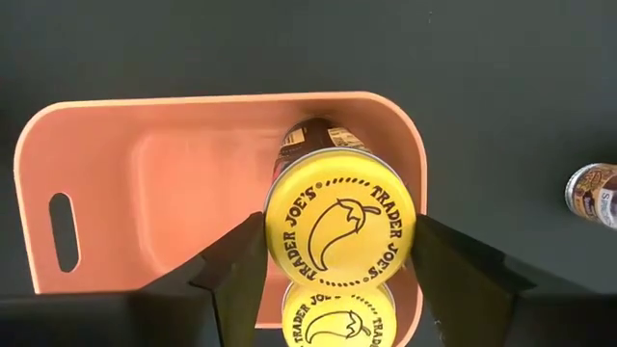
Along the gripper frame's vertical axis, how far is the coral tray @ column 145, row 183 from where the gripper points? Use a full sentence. In gripper coordinates, the vertical correction needed to align with the coral tray @ column 145, row 183 is 1.3 inches down.
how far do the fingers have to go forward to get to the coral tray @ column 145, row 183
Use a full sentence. The forward offset of the coral tray @ column 145, row 183 from the gripper's fingertips along the gripper's pointing direction is 4.8 inches.
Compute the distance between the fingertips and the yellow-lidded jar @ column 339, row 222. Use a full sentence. Distance from the claw tips to the yellow-lidded jar @ column 339, row 222 is estimated at 0.5 inches.
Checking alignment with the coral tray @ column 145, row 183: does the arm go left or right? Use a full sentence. To grasp the coral tray @ column 145, row 183, the jaws have to slide left.
